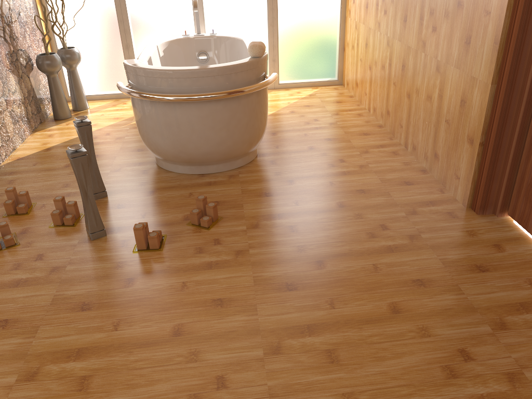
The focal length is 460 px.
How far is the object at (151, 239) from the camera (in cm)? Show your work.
Endpoints: (135, 237), (166, 237)
Real size: about 14.9 cm
Apparent size = 166 - 135 = 31 px
Distance from the camera = focal length * real size / apparent size = 460 * 14.9 / 31 = 221.1 cm
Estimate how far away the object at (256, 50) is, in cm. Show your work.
Endpoints: (247, 49), (265, 49)
Real size: about 10.5 cm
Apparent size = 265 - 247 = 18 px
Distance from the camera = focal length * real size / apparent size = 460 * 10.5 / 18 = 268.3 cm
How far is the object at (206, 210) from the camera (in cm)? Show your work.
Endpoints: (204, 195), (190, 225)
Real size: about 17.0 cm
Apparent size = sqrt((204 - 190)^2 + (225 - 195)^2) = 33 px
Distance from the camera = focal length * real size / apparent size = 460 * 17.0 / 33 = 237.0 cm
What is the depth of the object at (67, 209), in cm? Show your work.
Endpoints: (63, 196), (63, 225)
Real size: about 15.6 cm
Apparent size = 225 - 196 = 29 px
Distance from the camera = focal length * real size / apparent size = 460 * 15.6 / 29 = 247.4 cm
